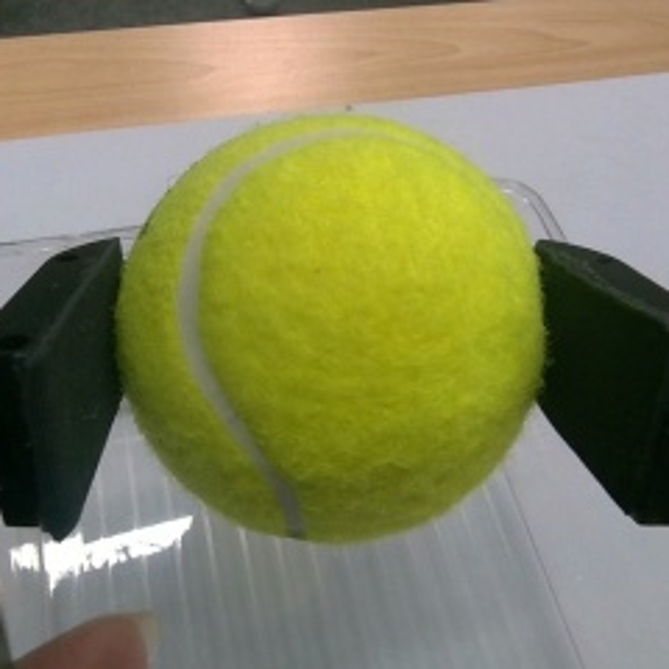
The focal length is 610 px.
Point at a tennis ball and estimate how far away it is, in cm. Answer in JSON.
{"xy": [330, 330], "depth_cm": 8.1}
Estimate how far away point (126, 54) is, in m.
0.329
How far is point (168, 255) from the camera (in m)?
0.090
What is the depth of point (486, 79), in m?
0.345
